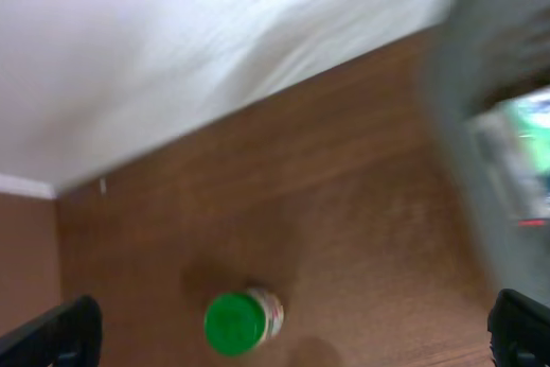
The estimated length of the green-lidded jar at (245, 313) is 10 centimeters.
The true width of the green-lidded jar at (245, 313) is 6 centimeters.
